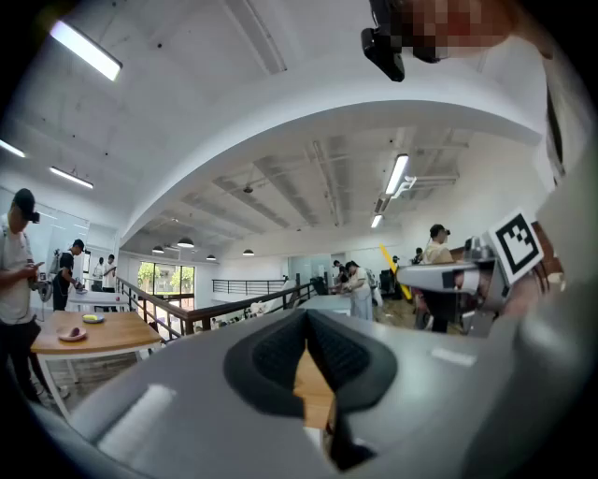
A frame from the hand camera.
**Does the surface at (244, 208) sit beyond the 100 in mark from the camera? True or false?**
true

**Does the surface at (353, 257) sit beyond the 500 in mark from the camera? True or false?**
false

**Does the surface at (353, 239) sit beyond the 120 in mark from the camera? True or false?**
true

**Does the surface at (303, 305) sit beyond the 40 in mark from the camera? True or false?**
true

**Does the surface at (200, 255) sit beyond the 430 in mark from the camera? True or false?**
false

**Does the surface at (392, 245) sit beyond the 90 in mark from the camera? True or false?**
true

